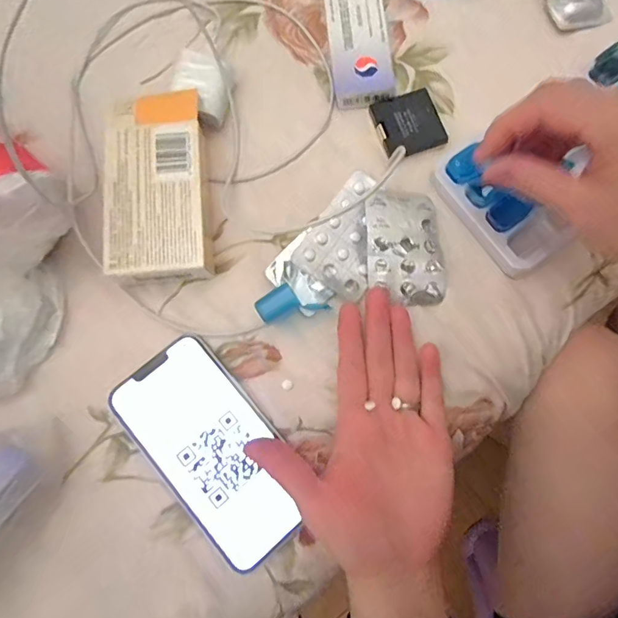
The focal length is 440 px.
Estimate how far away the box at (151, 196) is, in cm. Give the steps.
Edge pixels: (155, 95), (158, 278)
Actual size parallel to the image plane ≈ 12.9 cm
Size in pixels = sqrt((158 - 155)^2 + (278 - 95)^2) = 183 px
Distance = focal length * actual size / size in pixels = 440 * 12.9 / 183 = 31.0 cm
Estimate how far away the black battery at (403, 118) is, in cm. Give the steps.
Edge pixels: (377, 134), (438, 113)
Actual size parallel to the image plane ≈ 4.9 cm
Size in pixels = sqrt((438 - 377)^2 + (134 - 113)^2) = 65 px
Distance = focal length * actual size / size in pixels = 440 * 4.9 / 65 = 33.2 cm
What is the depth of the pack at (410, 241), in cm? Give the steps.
Edge pixels: (407, 192), (407, 306)
Actual size parallel to the image plane ≈ 8.0 cm
Size in pixels = 306 - 192 = 114 px
Distance = focal length * actual size / size in pixels = 440 * 8.0 / 114 = 30.9 cm
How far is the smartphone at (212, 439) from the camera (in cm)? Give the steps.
Edge pixels: (146, 361), (285, 540)
Actual size parallel to the image plane ≈ 14.6 cm
Size in pixels = sqrt((285 - 146)^2 + (540 - 361)^2) = 227 px
Distance = focal length * actual size / size in pixels = 440 * 14.6 / 227 = 28.3 cm
